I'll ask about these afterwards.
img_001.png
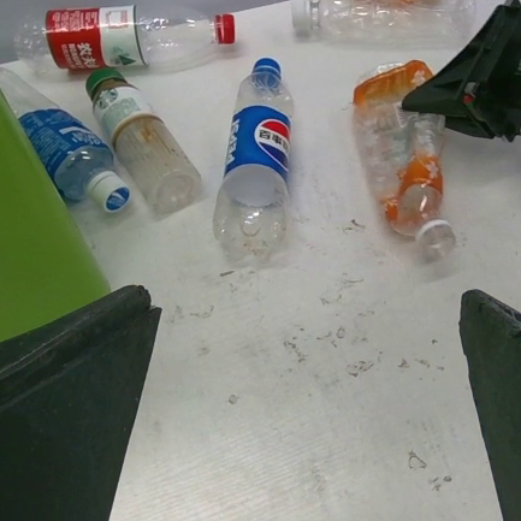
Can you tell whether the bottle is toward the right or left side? left
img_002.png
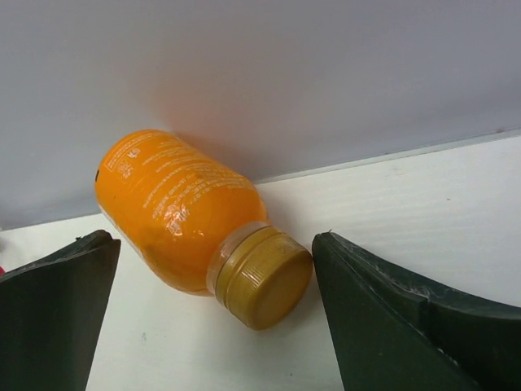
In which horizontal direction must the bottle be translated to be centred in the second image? right
